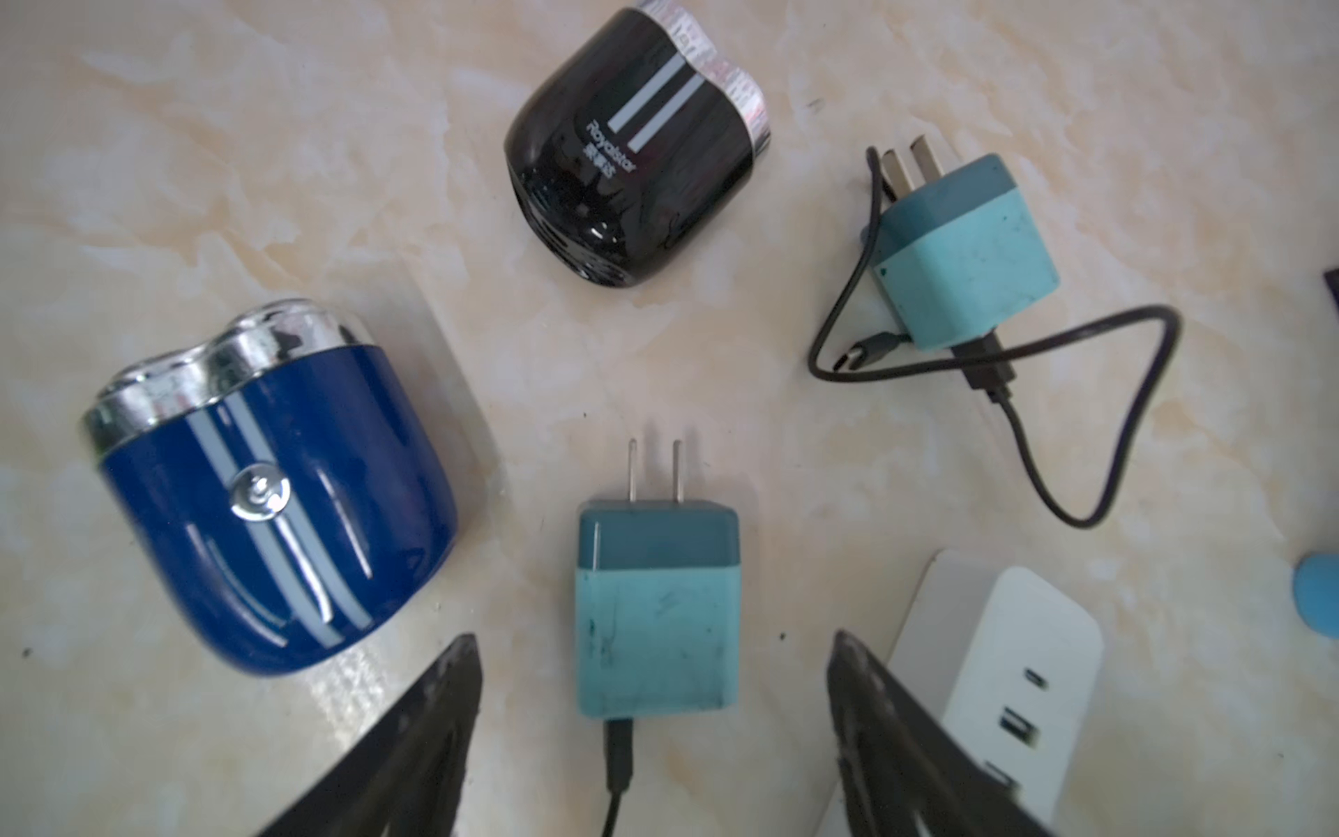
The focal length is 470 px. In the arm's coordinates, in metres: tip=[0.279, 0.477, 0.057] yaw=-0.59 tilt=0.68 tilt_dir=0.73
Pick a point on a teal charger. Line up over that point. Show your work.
Teal charger: pixel (655, 623)
Spot straight below the gripper: (642, 644)
Gap right in the image: about 0.003 m
Gap up in the image: about 0.004 m
Image right, in the arm's axes = (cos(yaw), sin(yaw)) = (cos(-0.59), sin(-0.59)) = (0.831, -0.556)
Image up, in the arm's axes = (-sin(yaw), cos(yaw)) = (0.556, 0.831)
Move = gap right * image right + gap up * image up = 0.003 * (0.831, -0.556) + 0.004 * (0.556, 0.831) = (0.005, 0.002) m
New position = tip + move = (0.279, 0.477) + (0.005, 0.002) = (0.284, 0.479) m
Length of the move = sqrt(0.005^2 + 0.002^2) = 0.005 m
Already lined up (within 0.02 m)? 0.005 < 0.02, so yes
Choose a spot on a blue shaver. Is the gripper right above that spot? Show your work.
Blue shaver: pixel (268, 492)
Spot straight below the gripper: (642, 644)
Gap right in the image: about -0.077 m
Gap up in the image: about 0.033 m
Image right, in the arm's axes = (cos(yaw), sin(yaw)) = (cos(-0.59), sin(-0.59)) = (0.831, -0.556)
Image up, in the arm's axes = (-sin(yaw), cos(yaw)) = (0.556, 0.831)
Move = gap right * image right + gap up * image up = -0.077 * (0.831, -0.556) + 0.033 * (0.556, 0.831) = (-0.046, 0.070) m
New position = tip + move = (0.279, 0.477) + (-0.046, 0.070) = (0.233, 0.547) m
Length of the move = sqrt((-0.046)^2 + 0.070^2) = 0.084 m
Lined up (within 0.02 m)? 0.084 >= 0.02, so no
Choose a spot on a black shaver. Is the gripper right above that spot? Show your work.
Black shaver: pixel (638, 151)
Spot straight below the gripper: (642, 644)
Gap right in the image: about -0.005 m
Gap up in the image: about 0.111 m
Image right, in the arm's axes = (cos(yaw), sin(yaw)) = (cos(-0.59), sin(-0.59)) = (0.831, -0.556)
Image up, in the arm's axes = (-sin(yaw), cos(yaw)) = (0.556, 0.831)
Move = gap right * image right + gap up * image up = -0.005 * (0.831, -0.556) + 0.111 * (0.556, 0.831) = (0.058, 0.095) m
New position = tip + move = (0.279, 0.477) + (0.058, 0.095) = (0.337, 0.572) m
Length of the move = sqrt(0.058^2 + 0.095^2) = 0.111 m
Lined up (within 0.02 m)? 0.111 >= 0.02, so no
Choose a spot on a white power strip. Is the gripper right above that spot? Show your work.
White power strip: pixel (1015, 651)
Spot straight below the gripper: (642, 644)
Gap right in the image: about 0.105 m
Gap up in the image: about -0.006 m
Image right, in the arm's axes = (cos(yaw), sin(yaw)) = (cos(-0.59), sin(-0.59)) = (0.831, -0.556)
Image up, in the arm's axes = (-sin(yaw), cos(yaw)) = (0.556, 0.831)
Move = gap right * image right + gap up * image up = 0.105 * (0.831, -0.556) + (-0.006) * (0.556, 0.831) = (0.084, -0.063) m
New position = tip + move = (0.279, 0.477) + (0.084, -0.063) = (0.363, 0.414) m
Length of the move = sqrt(0.084^2 + (-0.063)^2) = 0.105 m
Lined up (within 0.02 m)? 0.105 >= 0.02, so no
